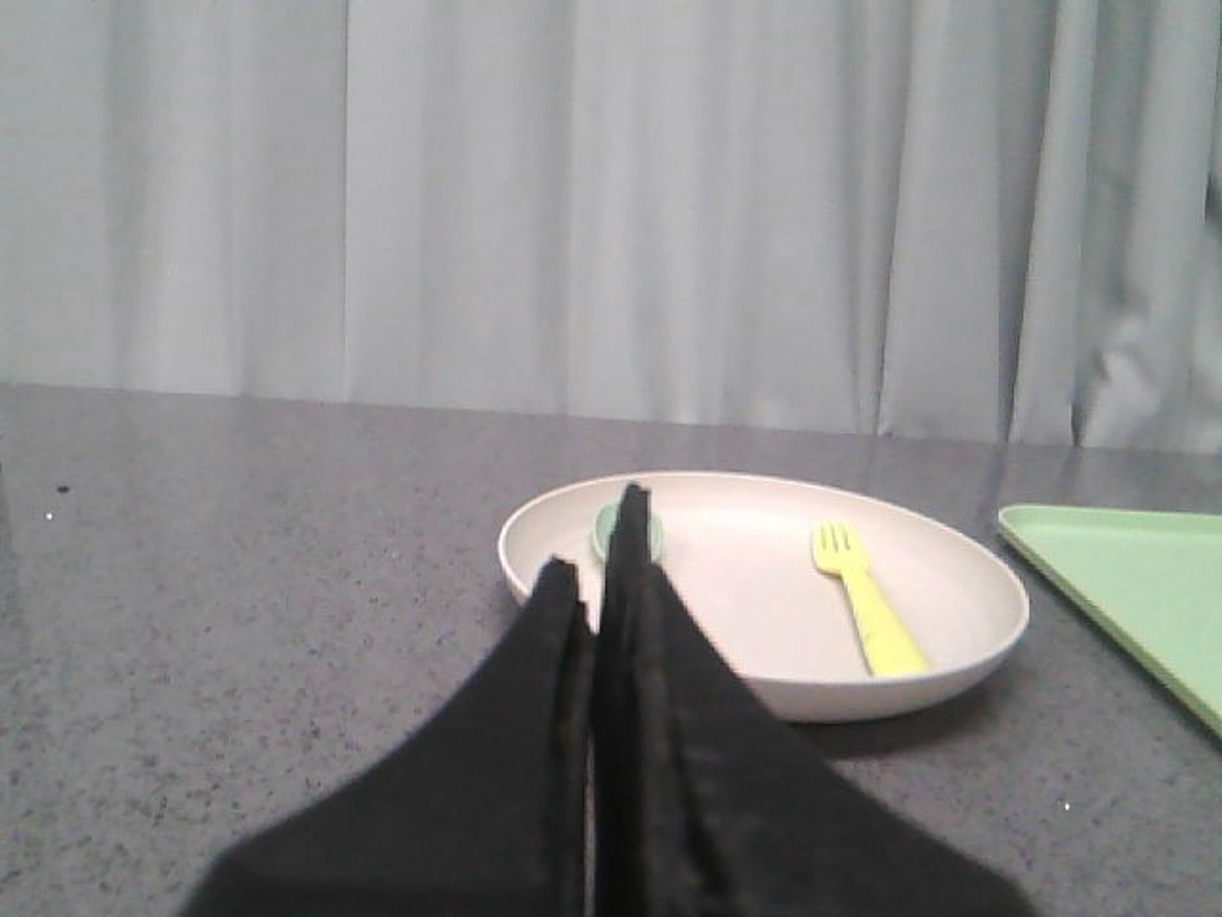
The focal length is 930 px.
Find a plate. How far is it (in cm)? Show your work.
Location: (774, 616)
Opposite edges: (515, 512), (1000, 661)
Apparent size = √((1000 − 515)² + (661 − 512)²) = 507 px
True size ≈ 21.7 cm
Distance from the camera = focal length × true size ÷ apparent size = 930 × 21.7 ÷ 507 = 39.8 cm
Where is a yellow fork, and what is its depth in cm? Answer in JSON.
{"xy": [892, 654], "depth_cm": 36.3}
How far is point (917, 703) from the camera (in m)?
0.325
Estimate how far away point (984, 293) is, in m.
0.759
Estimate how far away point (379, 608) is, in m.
0.409
